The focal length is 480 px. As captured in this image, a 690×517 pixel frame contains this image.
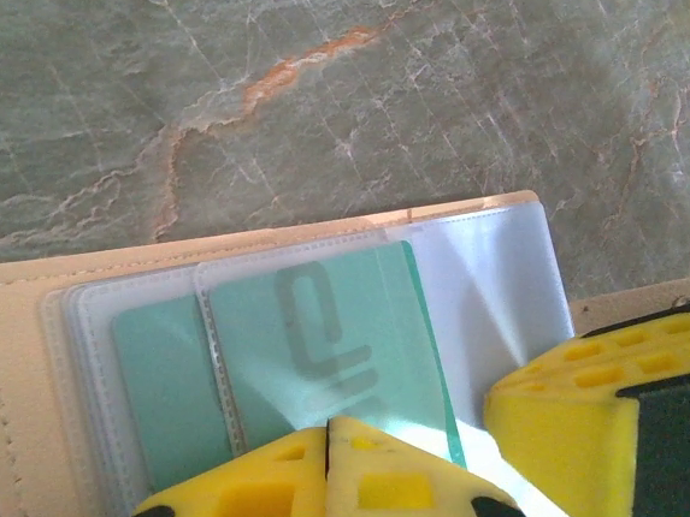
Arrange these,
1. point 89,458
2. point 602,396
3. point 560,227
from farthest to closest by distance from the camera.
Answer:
point 560,227 > point 602,396 > point 89,458

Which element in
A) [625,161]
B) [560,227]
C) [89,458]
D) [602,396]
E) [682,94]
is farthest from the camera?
[682,94]

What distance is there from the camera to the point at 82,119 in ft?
0.308

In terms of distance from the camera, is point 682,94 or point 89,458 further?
point 682,94

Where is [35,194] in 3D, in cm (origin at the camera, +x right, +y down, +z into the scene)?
(-5.8, -1.2, 8.7)

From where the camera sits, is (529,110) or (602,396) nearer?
(602,396)

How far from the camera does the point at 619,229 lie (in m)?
0.205

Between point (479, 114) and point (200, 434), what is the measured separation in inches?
5.39

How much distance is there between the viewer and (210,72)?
4.42 inches

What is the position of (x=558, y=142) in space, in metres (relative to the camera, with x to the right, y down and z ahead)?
(0.085, -0.046, 0.192)

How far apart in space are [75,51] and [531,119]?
0.508 feet

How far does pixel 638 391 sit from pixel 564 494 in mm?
31

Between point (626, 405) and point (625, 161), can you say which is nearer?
point (626, 405)

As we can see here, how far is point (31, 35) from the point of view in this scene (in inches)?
3.62

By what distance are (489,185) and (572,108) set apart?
0.241ft

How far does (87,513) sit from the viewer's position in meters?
0.078

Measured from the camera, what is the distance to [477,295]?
0.140 m

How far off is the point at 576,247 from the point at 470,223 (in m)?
0.065

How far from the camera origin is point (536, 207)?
167 millimetres

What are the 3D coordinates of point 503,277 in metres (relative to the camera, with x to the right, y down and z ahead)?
(0.050, 0.006, 0.149)

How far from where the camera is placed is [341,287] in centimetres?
10.9

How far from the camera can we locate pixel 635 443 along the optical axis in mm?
96
